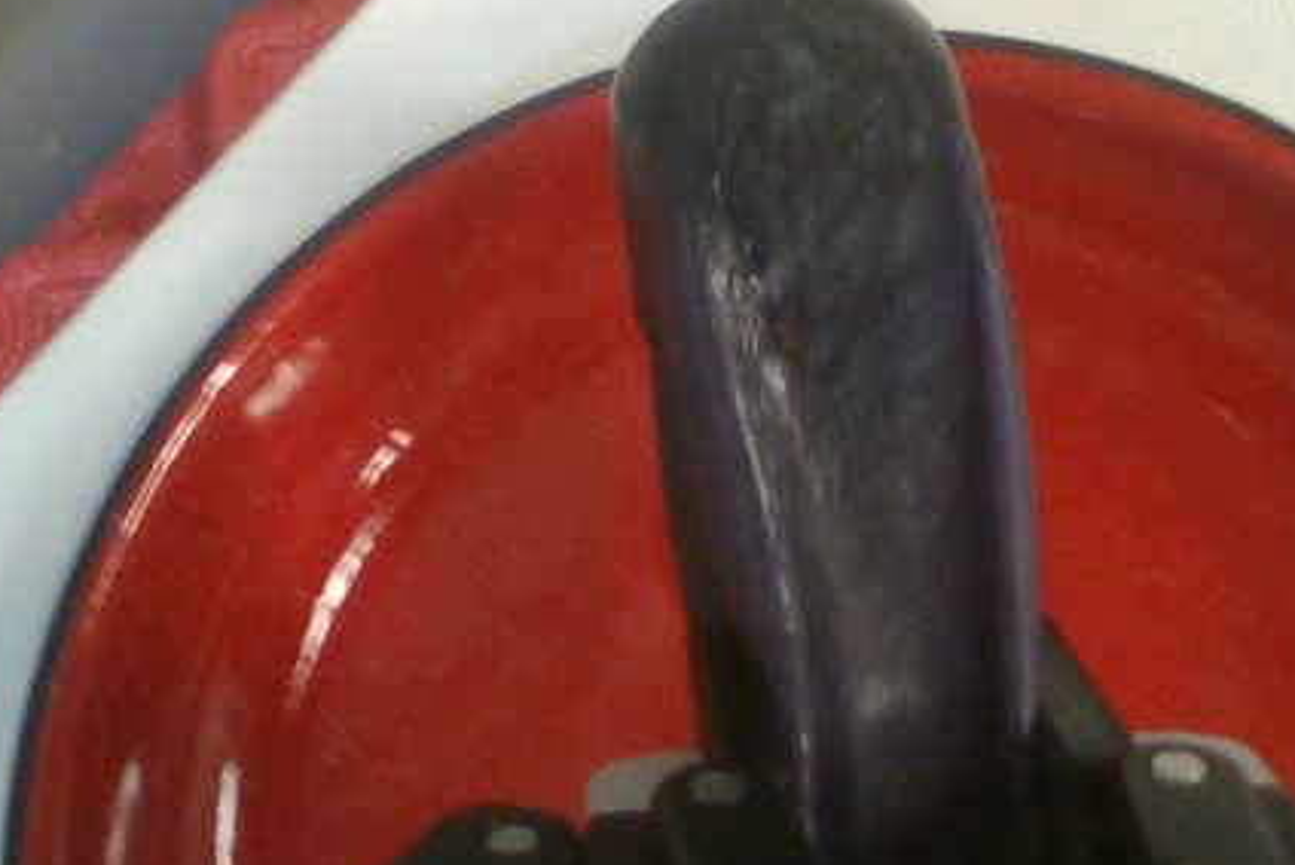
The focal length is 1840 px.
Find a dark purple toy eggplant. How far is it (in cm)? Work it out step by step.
Location: (823, 301)
Opposite edges: (676, 522), (1026, 468)
Span in the image = sqrt((1026 - 676)^2 + (522 - 468)^2) = 354 px
Real span: about 3.1 cm
Depth = focal length * real span / span in the image = 1840 * 3.1 / 354 = 16.1 cm
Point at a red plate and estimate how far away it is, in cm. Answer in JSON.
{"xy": [374, 600], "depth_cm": 29.6}
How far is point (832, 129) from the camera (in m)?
0.163
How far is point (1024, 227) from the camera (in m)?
0.295
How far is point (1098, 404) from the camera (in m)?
0.297
